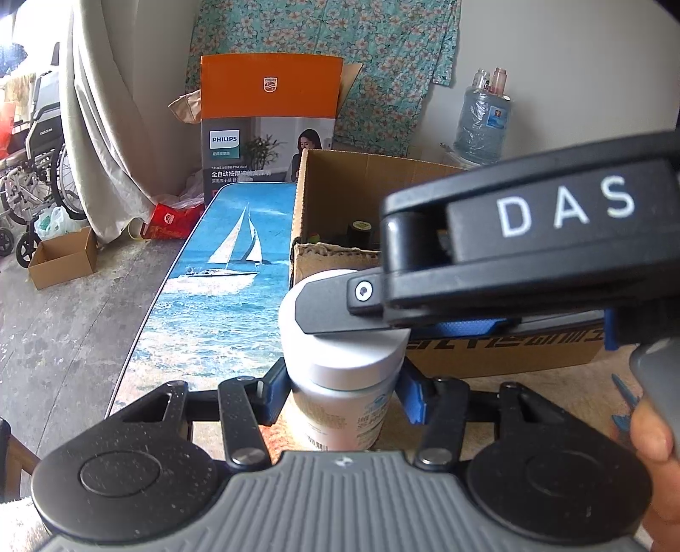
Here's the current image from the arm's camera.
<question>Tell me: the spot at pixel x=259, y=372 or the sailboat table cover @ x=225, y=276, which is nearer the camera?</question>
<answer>the spot at pixel x=259, y=372</answer>
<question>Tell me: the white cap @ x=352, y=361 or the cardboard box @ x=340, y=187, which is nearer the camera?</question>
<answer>the white cap</answer>
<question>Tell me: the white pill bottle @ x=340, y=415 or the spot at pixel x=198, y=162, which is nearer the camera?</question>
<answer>the white pill bottle @ x=340, y=415</answer>
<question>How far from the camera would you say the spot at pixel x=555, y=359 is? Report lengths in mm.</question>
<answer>247 mm</answer>
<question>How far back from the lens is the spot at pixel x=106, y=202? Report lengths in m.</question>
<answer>1.035 m</answer>
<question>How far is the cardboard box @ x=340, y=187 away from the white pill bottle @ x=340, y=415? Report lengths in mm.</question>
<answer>291 mm</answer>
